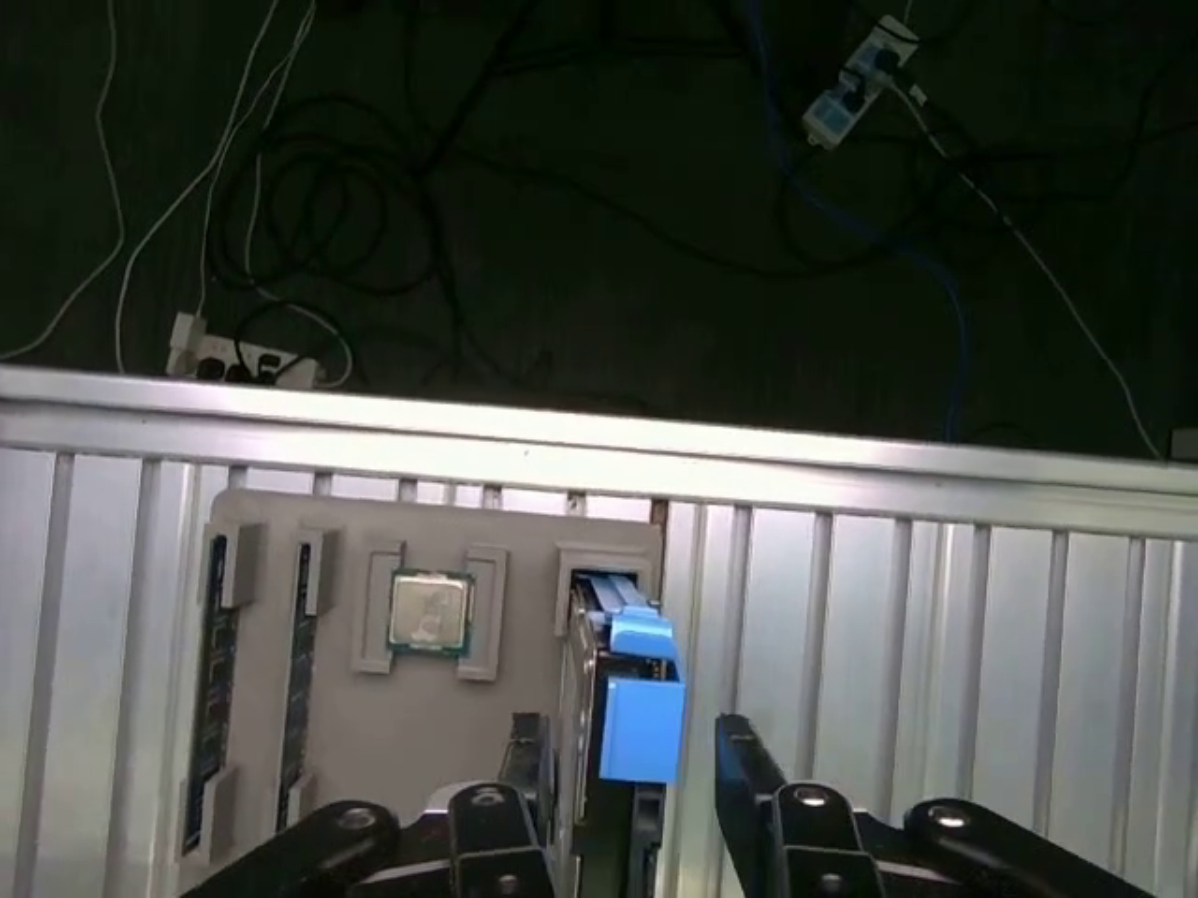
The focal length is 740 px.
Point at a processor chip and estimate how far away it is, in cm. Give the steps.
Position in the image: (431, 599)
Edges: (426, 651), (433, 571)
Span in the image = √((433 − 426)² + (651 − 571)²) = 80 px
Real span ≈ 3.6 cm
Distance = focal length × real span / span in the image = 740 × 3.6 / 80 = 33.3 cm
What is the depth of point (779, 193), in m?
1.196
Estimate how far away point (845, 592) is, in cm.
35.6
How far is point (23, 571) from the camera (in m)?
0.339
